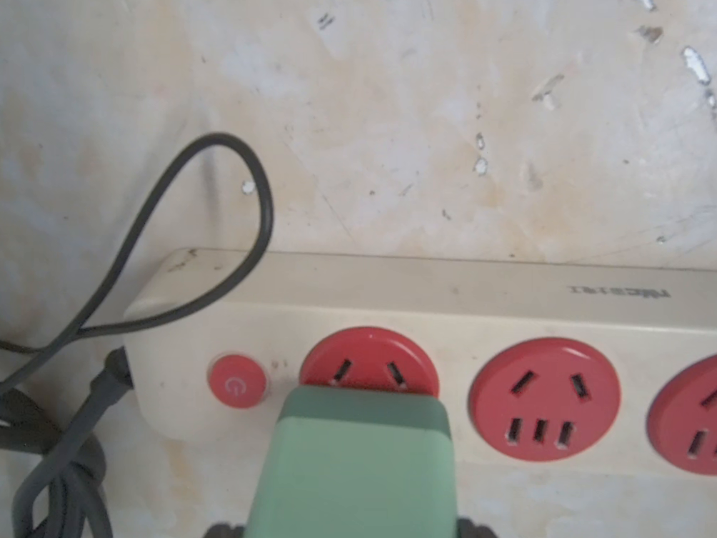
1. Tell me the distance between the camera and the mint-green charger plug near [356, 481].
91 mm
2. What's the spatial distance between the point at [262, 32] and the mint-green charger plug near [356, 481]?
97 mm
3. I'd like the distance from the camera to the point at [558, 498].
180 mm
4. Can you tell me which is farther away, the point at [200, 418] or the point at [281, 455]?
the point at [200, 418]
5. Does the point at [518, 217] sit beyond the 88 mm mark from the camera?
yes
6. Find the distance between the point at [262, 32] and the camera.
115 mm
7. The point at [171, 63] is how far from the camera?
119 mm
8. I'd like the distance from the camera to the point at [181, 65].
119 mm
